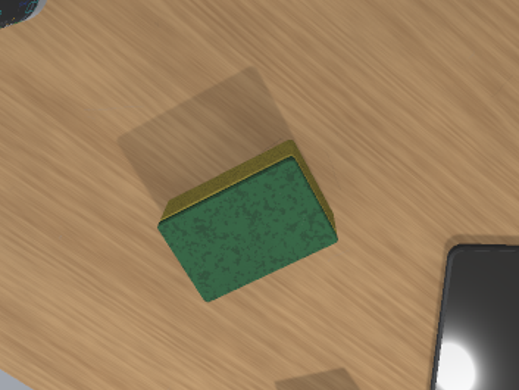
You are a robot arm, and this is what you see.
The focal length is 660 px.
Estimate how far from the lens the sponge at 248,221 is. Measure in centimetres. The camera is 39.1 centimetres from the sponge at 248,221.
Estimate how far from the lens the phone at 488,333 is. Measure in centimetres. The camera is 45.2 centimetres from the phone at 488,333.
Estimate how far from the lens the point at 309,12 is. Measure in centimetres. The camera is 38.5 centimetres from the point at 309,12.
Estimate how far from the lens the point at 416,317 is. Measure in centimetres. The camera is 45.8 centimetres from the point at 416,317.
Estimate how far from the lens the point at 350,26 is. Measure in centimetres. The camera is 38.7 centimetres from the point at 350,26.
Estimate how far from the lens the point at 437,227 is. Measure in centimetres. The camera is 43.3 centimetres from the point at 437,227.
